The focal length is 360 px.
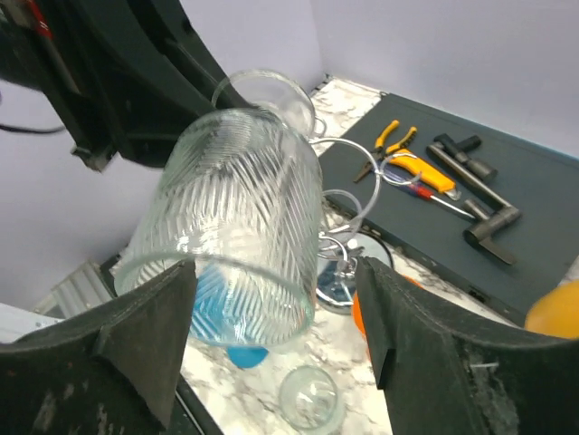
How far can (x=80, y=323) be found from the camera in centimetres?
8.4

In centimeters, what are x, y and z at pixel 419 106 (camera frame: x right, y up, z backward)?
(25.8, 23.1, -71.8)

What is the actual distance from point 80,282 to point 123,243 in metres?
0.116

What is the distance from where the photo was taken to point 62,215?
671mm

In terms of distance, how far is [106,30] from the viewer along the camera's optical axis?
137 mm

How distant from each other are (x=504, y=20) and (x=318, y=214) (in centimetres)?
61.4

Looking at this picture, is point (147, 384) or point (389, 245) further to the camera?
point (389, 245)

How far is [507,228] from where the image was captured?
0.523m

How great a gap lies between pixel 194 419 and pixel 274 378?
133 millimetres

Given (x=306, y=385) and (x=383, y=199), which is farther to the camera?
(x=383, y=199)

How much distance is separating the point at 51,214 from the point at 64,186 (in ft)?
0.200

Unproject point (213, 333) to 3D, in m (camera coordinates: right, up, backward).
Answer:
(-0.033, -0.047, -0.148)

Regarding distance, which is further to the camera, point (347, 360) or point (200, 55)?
point (347, 360)

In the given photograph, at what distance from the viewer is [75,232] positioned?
0.705m

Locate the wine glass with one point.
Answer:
[235,200]

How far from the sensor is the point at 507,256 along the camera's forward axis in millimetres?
475

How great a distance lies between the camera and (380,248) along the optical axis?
584 millimetres

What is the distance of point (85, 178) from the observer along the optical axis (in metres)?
0.665
